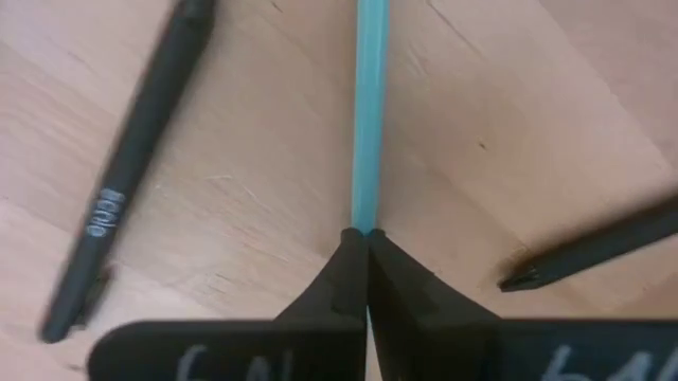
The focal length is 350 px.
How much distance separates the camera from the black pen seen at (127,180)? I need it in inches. approximately 3.8 in
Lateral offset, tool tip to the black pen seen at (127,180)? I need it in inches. left by 2.8 in
